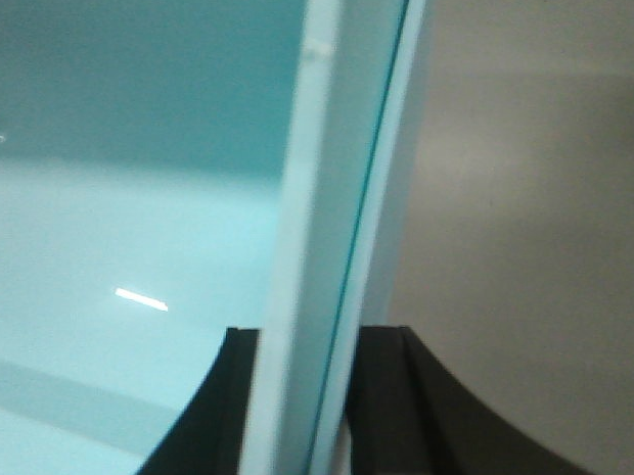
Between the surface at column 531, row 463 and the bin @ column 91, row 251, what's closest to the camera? the surface at column 531, row 463
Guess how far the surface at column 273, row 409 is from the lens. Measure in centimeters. approximately 7.2 centimeters
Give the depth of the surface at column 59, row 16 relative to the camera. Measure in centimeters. approximately 20.5 centimeters
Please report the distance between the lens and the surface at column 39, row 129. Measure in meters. approximately 0.211 meters
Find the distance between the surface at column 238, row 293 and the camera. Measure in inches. approximately 8.5 inches
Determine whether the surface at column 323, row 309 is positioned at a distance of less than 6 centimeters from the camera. no
